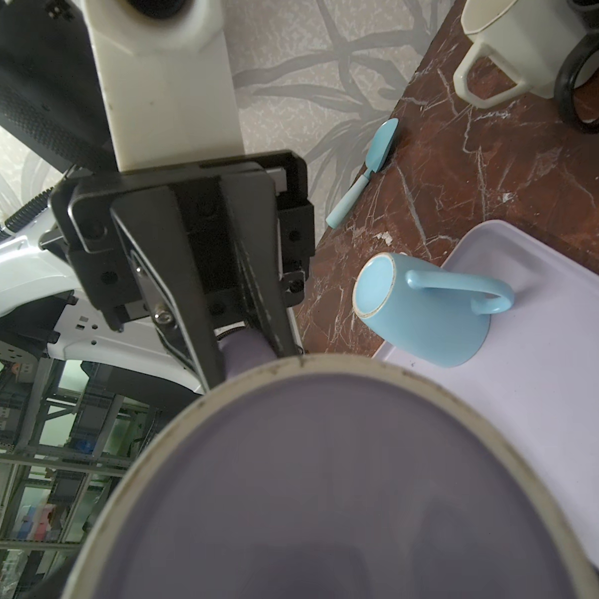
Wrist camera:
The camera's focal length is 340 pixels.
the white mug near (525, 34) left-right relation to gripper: right
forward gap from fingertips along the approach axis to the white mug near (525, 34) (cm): 26.6
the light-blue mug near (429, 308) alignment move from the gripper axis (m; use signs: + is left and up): [-0.091, -0.042]
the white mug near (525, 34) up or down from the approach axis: up
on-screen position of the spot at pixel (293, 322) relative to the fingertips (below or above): above
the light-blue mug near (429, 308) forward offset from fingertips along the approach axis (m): 0.183
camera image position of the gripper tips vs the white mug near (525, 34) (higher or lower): lower
